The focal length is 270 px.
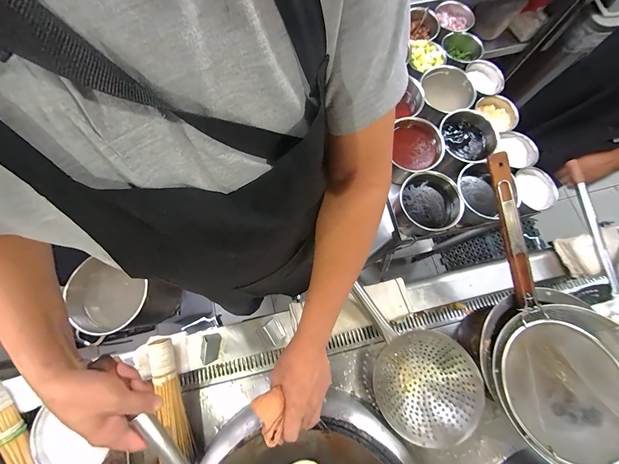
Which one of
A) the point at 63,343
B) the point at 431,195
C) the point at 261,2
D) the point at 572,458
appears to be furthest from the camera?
the point at 431,195

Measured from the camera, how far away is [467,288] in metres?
0.701

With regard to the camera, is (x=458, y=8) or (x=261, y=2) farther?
(x=458, y=8)

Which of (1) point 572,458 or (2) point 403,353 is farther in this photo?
(2) point 403,353

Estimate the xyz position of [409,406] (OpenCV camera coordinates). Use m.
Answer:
(0.233, 0.408, 0.642)

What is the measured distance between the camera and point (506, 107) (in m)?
0.775

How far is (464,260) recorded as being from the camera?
144.4 cm

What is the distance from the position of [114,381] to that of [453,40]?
3.887 feet

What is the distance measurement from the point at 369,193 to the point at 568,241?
691 mm

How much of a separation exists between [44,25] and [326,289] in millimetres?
328

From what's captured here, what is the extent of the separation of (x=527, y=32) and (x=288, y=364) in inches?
62.12

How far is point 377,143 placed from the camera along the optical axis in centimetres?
29.8

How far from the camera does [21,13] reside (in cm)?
11.1

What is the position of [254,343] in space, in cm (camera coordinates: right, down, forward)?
(-13.1, 26.7, 65.8)

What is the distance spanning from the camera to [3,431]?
58.0 cm

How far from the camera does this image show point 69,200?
7.54 inches

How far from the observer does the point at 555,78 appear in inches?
53.23

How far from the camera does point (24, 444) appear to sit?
0.592m

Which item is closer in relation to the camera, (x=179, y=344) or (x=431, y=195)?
(x=179, y=344)

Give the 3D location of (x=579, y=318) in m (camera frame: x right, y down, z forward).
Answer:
(0.549, 0.175, 0.557)

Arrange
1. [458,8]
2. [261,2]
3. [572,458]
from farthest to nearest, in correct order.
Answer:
[458,8]
[572,458]
[261,2]

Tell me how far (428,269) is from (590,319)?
0.881 metres

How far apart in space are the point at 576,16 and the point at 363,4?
1.559m
